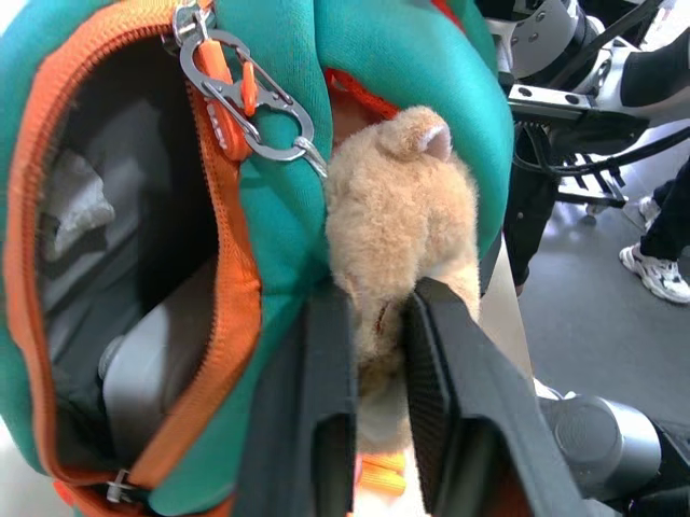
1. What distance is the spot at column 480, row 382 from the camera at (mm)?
about 65 mm
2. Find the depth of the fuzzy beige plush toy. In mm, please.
about 83 mm
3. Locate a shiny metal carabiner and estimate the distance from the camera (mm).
column 252, row 108, 87 mm
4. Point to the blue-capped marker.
no blue-capped marker in this image
